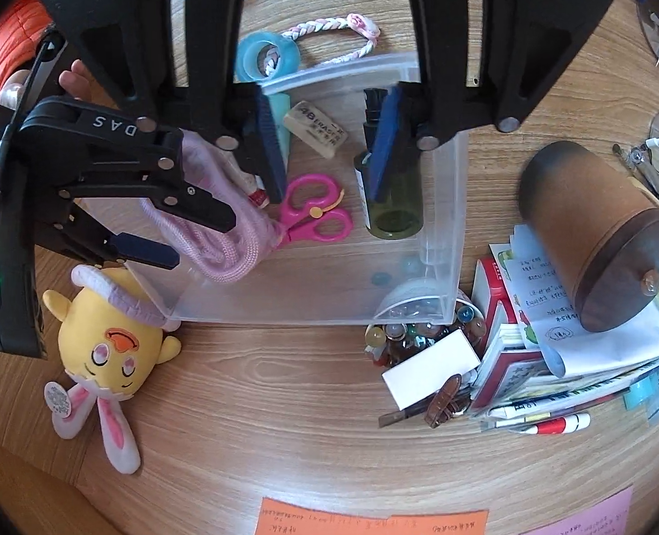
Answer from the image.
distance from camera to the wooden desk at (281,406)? 27.2 cm
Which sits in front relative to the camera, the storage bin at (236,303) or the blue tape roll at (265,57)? The blue tape roll
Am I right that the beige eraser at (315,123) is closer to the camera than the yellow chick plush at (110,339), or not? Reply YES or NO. YES
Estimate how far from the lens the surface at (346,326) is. 32.5 cm
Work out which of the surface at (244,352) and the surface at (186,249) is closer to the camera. The surface at (186,249)
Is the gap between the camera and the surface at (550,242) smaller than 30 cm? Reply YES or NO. YES
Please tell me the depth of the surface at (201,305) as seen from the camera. 24.0 cm
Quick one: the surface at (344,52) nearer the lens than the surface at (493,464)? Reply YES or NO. YES
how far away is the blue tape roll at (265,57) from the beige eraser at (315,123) 5.7 cm
